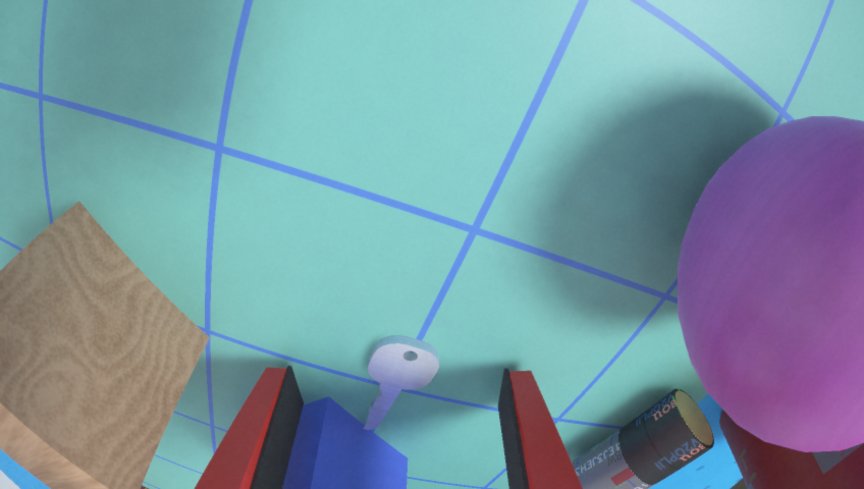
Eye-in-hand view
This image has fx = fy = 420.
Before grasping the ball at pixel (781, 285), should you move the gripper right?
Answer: Yes
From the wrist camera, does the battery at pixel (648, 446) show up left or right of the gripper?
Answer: Right
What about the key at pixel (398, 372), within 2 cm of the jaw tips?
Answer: Yes
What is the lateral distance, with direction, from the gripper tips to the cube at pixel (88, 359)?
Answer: 7.1 cm left
